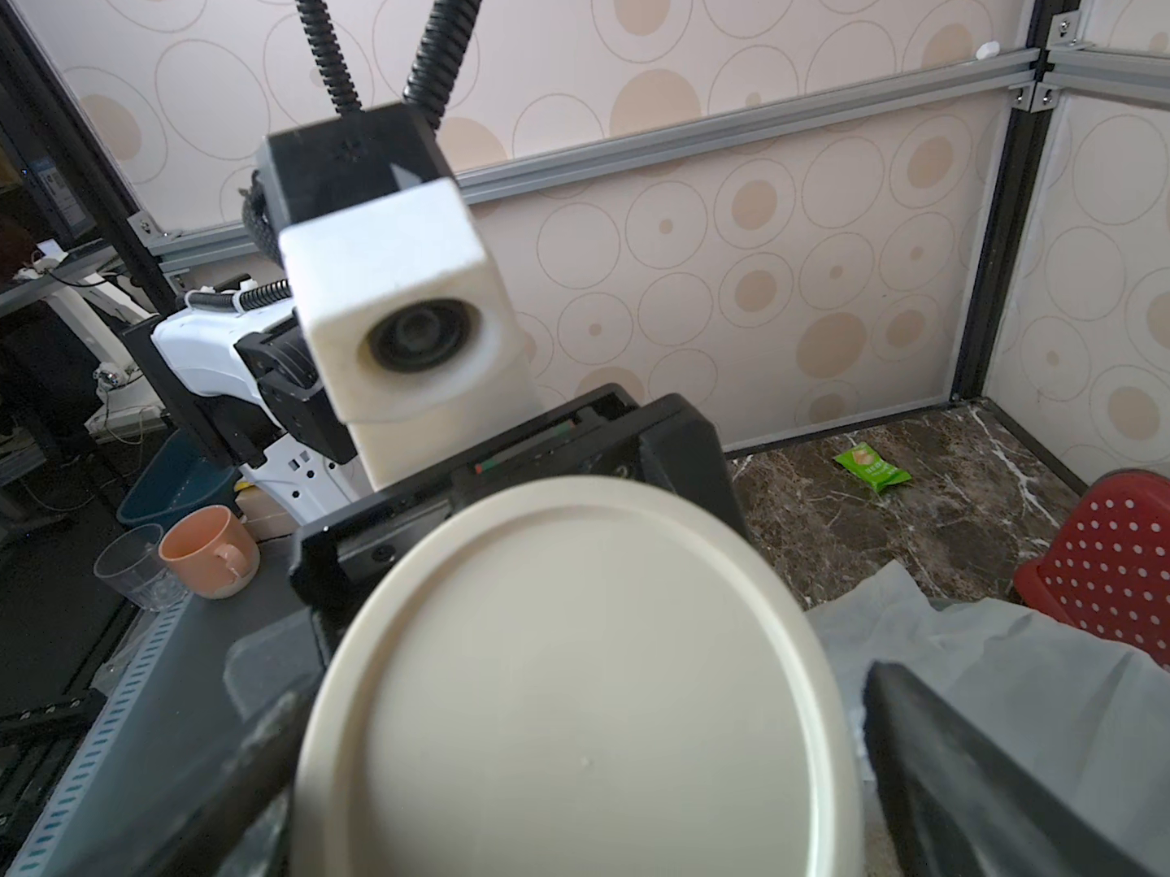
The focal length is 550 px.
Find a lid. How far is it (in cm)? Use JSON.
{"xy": [578, 705], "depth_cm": 8.5}
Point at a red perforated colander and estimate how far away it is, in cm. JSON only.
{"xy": [1158, 574], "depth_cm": 43.1}
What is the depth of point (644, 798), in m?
0.081
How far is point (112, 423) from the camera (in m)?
1.134
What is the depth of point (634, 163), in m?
0.610
